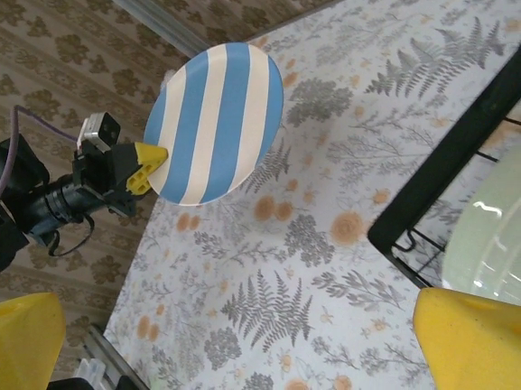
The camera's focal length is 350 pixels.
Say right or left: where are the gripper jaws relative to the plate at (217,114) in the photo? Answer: Right.
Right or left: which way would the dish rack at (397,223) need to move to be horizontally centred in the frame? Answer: Left.
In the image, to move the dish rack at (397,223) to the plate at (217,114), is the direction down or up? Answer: Up.
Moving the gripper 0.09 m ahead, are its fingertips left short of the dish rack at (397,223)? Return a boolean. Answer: True
